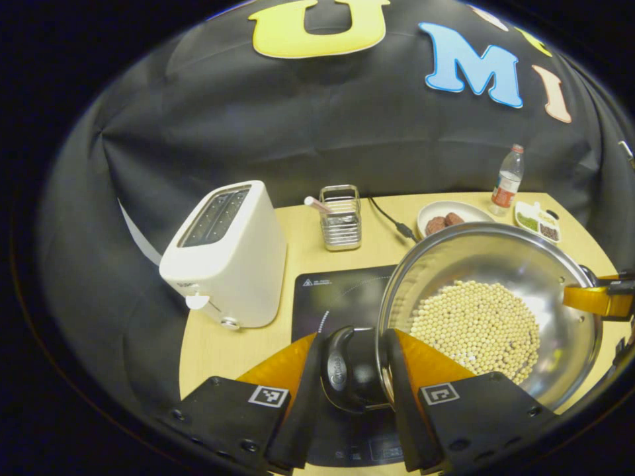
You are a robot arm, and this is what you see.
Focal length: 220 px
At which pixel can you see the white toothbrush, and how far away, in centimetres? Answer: I can't see the white toothbrush here.
distance from the induction cooktop located at (338, 297) to the spot at pixel (274, 296)? Reply in plain English. Answer: I get 11.5 cm.
